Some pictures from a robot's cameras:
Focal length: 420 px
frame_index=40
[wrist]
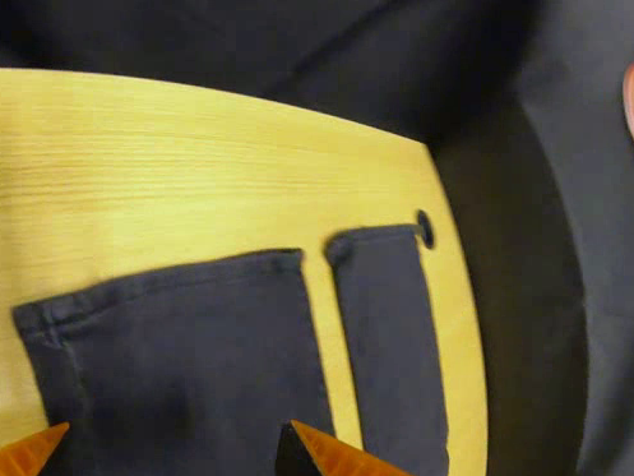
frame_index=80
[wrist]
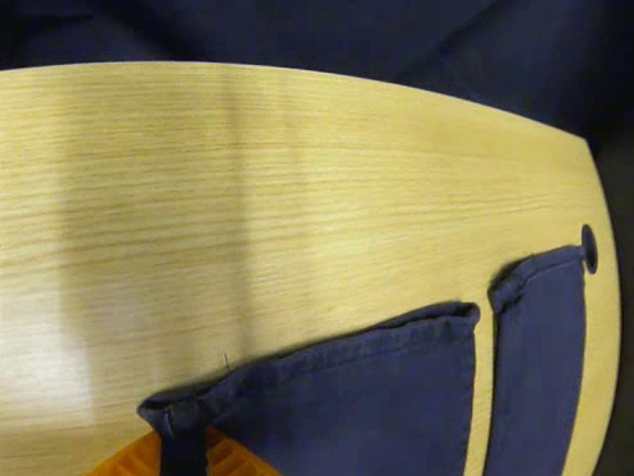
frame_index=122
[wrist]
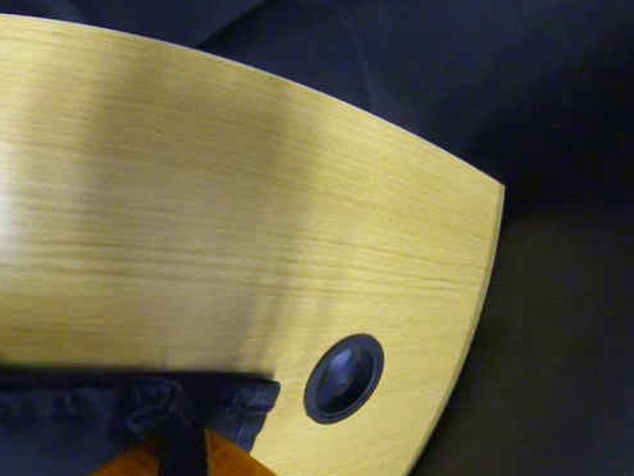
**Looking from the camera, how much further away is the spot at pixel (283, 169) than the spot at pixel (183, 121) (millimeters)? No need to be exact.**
30 mm

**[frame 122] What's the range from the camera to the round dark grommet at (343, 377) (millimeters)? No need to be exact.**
208 mm

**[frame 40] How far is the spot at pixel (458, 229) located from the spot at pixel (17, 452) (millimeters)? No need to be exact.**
633 mm

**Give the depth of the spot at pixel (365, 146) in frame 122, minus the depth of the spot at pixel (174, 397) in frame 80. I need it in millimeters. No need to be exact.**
61 mm

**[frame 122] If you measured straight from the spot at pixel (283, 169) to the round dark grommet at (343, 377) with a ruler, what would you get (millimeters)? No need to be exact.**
126 mm

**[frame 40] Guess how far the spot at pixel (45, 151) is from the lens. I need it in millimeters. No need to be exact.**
170 mm

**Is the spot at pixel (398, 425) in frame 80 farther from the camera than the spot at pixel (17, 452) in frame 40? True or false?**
True

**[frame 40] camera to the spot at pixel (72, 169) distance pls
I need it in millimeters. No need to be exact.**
179 mm

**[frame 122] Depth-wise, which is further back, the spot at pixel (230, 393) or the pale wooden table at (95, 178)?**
The spot at pixel (230, 393)

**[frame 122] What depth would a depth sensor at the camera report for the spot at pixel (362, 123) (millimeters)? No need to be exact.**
191 mm

